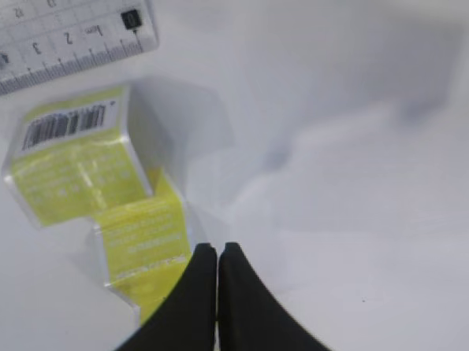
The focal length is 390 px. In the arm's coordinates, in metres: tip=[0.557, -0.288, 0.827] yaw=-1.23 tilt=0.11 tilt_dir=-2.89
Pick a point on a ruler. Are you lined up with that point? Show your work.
Ruler: pixel (51, 42)
Going straight down, the gripper lands at: (214, 198)
Gap right in the image ≈ -0.050 m
Gap up in the image ≈ 0.058 m
Image right, in the arm's axes = (cos(yaw), sin(yaw)) = (cos(-1.23), sin(-1.23)) = (0.334, -0.942)
Image up, in the arm's axes = (-sin(yaw), cos(yaw)) = (0.942, 0.334)
Move = gap right * image right + gap up * image up = -0.050 * (0.334, -0.942) + 0.058 * (0.942, 0.334) = (0.038, 0.066) m
Goal = tip + move = (0.557, -0.288) + (0.038, 0.066) = (0.595, -0.222) m
Distance to move = sqrt(0.038^2 + 0.066^2) = 0.076 m
Lined up (within 0.02 m)? 0.076 >= 0.02, so no
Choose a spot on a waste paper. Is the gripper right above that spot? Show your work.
Waste paper: pixel (98, 197)
Going straight down, the gripper lands at: (214, 198)
Gap right in the image ≈ -0.033 m
Gap up in the image ≈ 0.021 m
Image right, in the arm's axes = (cos(yaw), sin(yaw)) = (cos(-1.23), sin(-1.23)) = (0.334, -0.942)
Image up, in the arm's axes = (-sin(yaw), cos(yaw)) = (0.942, 0.334)
Move = gap right * image right + gap up * image up = -0.033 * (0.334, -0.942) + 0.021 * (0.942, 0.334) = (0.009, 0.038) m
Goal = tip + move = (0.557, -0.288) + (0.009, 0.038) = (0.566, -0.250) m
Distance to move = sqrt(0.009^2 + 0.038^2) = 0.039 m
Lined up (within 0.02 m)? 0.039 >= 0.02, so no
